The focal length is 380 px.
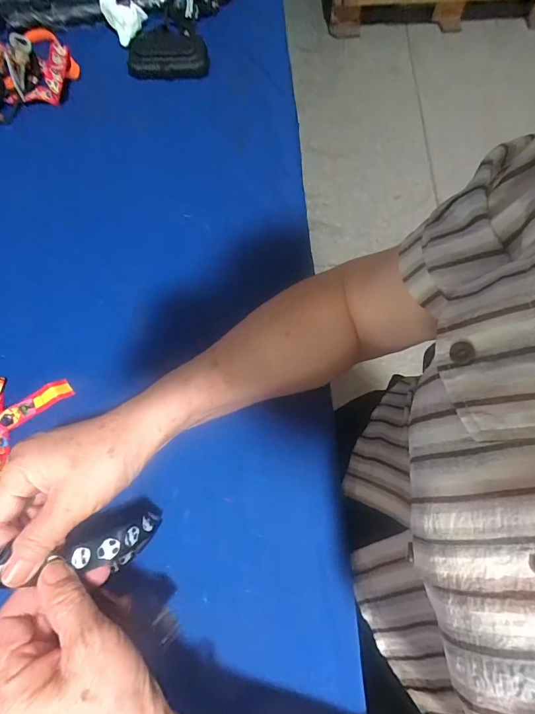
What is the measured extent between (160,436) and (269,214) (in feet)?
0.99

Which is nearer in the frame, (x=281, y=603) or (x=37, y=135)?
(x=281, y=603)

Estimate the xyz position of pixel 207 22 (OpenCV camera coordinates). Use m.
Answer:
(-0.091, -0.506, 0.571)

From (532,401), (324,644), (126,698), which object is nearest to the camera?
(532,401)

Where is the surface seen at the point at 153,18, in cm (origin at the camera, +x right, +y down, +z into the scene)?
(-16.5, -49.1, 54.7)

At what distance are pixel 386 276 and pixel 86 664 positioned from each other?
343 mm

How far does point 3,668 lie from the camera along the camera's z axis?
0.699 ft

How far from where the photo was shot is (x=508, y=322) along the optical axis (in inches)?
7.65

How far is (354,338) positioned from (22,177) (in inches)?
19.38

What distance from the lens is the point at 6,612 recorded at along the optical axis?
240 millimetres

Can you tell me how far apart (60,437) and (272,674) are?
0.26 metres

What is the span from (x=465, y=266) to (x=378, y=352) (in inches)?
6.05

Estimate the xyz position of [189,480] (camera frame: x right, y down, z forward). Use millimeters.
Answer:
(-74, 118, 359)

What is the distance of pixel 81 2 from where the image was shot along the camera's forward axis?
0.55 metres

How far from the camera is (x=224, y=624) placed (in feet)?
1.06

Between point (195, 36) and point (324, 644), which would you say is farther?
point (195, 36)

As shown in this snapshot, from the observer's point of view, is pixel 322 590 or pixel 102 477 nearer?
pixel 102 477

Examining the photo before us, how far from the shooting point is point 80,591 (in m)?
0.25

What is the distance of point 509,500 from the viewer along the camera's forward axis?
0.19 meters

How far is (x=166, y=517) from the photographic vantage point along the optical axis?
0.35 metres

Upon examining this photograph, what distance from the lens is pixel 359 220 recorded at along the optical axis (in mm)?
1416

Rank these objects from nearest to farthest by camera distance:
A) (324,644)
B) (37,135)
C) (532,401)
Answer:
(532,401), (324,644), (37,135)

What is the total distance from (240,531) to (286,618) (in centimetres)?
8.0
